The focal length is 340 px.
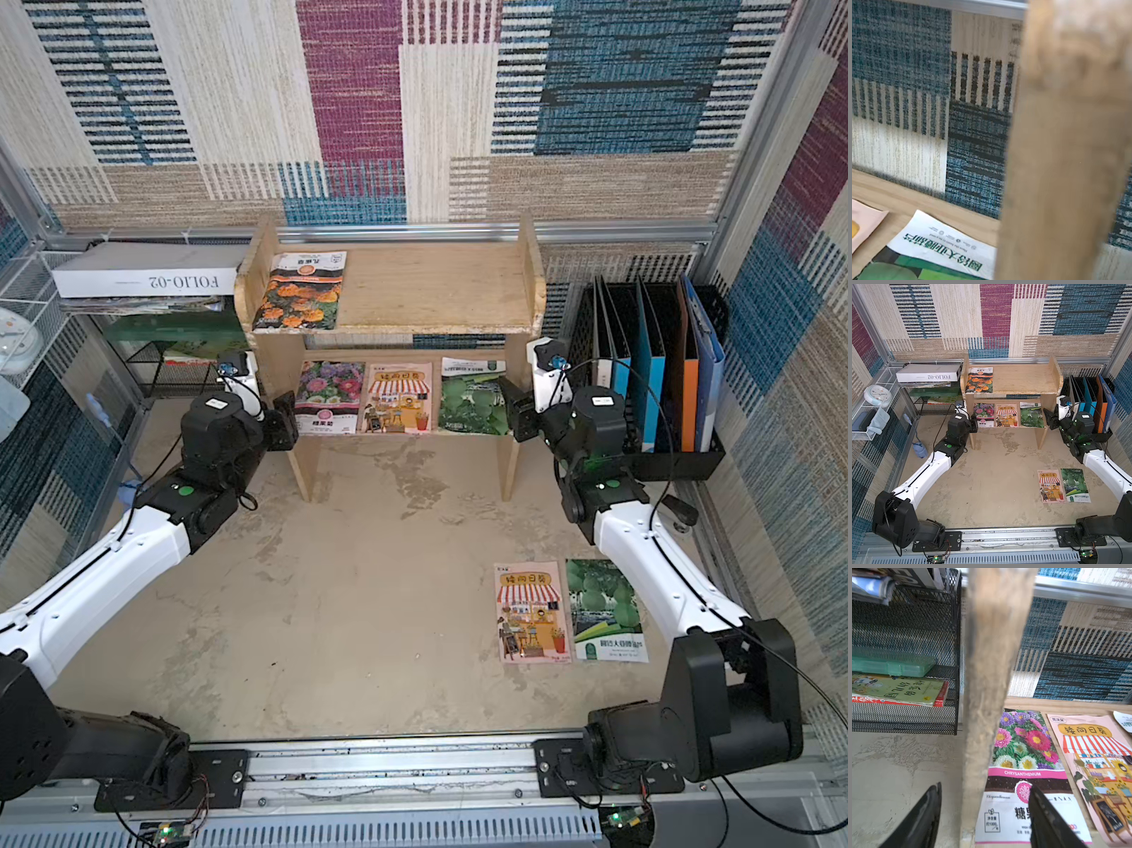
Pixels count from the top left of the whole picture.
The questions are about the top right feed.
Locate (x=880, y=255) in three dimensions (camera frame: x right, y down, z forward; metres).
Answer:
(-0.087, 0.084, 0.255)

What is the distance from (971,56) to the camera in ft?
1.414

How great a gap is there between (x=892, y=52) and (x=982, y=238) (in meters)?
0.291

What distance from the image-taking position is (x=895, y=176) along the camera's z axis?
0.552m

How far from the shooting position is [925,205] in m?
0.316

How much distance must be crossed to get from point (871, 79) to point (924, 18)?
12.7 centimetres

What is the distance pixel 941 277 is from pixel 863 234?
0.077m

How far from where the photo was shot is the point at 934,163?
51.7 centimetres

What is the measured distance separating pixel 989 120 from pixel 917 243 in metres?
0.222

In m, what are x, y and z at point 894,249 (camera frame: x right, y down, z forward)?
(-0.079, 0.082, 0.263)

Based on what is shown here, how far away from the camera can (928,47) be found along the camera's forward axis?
0.444 m

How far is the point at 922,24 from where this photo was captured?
43.3 cm

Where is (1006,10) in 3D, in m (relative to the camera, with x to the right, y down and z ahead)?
(0.015, -0.131, 0.375)

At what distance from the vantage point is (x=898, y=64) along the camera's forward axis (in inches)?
18.45

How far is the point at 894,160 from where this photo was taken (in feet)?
1.770

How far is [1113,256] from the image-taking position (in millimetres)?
472
